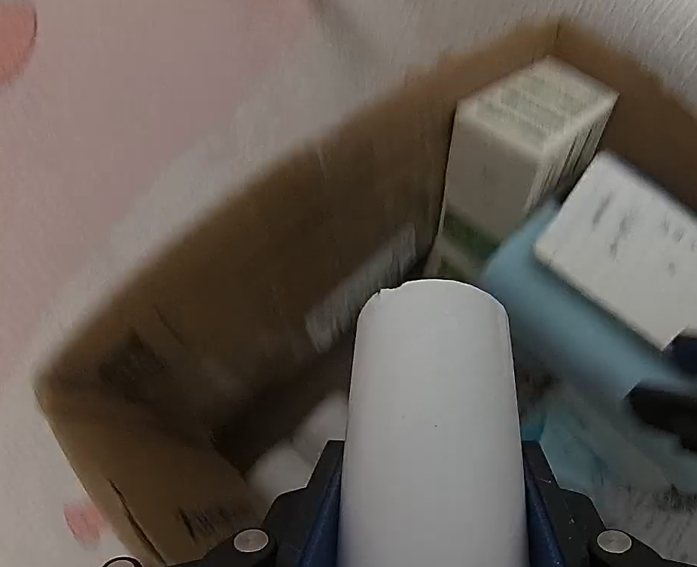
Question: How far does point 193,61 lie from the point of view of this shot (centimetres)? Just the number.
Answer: 33.1

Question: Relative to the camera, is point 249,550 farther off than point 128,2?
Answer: no

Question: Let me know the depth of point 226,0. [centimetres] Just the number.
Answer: 31.9

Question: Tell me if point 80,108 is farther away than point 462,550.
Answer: yes

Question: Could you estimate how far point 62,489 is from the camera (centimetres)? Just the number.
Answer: 28.7

